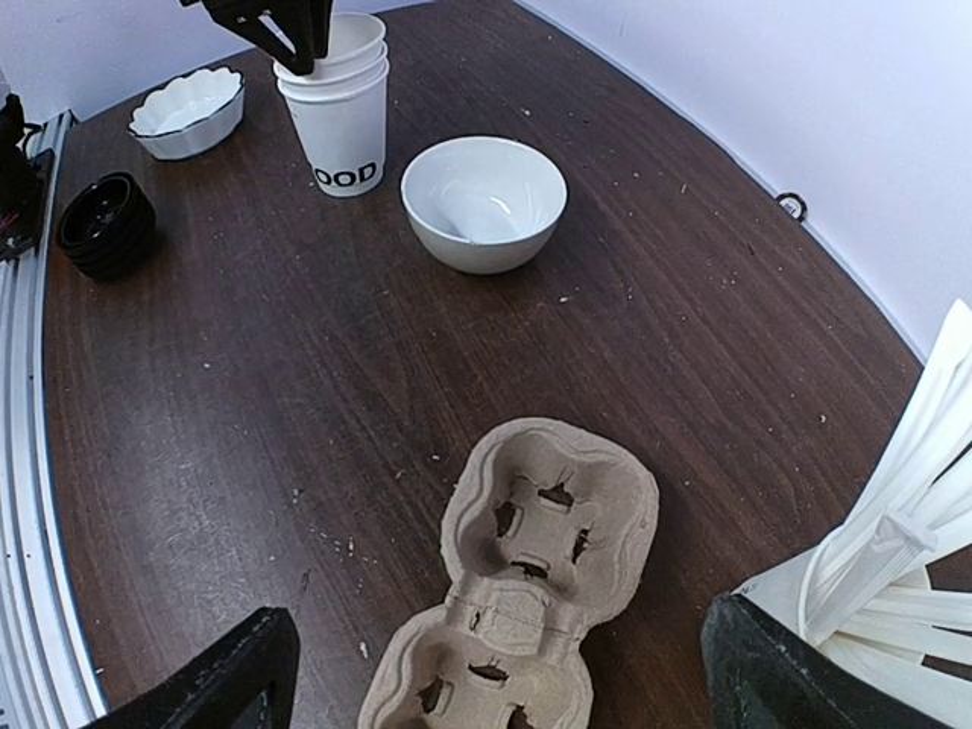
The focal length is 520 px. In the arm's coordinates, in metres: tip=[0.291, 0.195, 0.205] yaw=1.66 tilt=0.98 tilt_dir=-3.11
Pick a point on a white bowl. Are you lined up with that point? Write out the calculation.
White bowl: pixel (483, 198)
Where the gripper would land if it went straight down: (476, 645)
Error right in the picture: about 0.006 m
Error up in the picture: about 0.320 m
Picture right, in the arm's axes = (cos(yaw), sin(yaw)) = (cos(1.66), sin(1.66)) = (-0.089, 0.996)
Picture up, in the arm's axes = (-sin(yaw), cos(yaw)) = (-0.996, -0.089)
Move = error right * picture right + error up * picture up = 0.006 * (-0.089, 0.996) + 0.320 * (-0.996, -0.089) = (-0.319, -0.023) m
Goal = tip + move = (0.291, 0.195) + (-0.319, -0.023) = (-0.028, 0.172) m
Distance to move = sqrt((-0.319)^2 + (-0.023)^2) = 0.320 m
Lined up (within 0.02 m)? 0.320 >= 0.02, so no
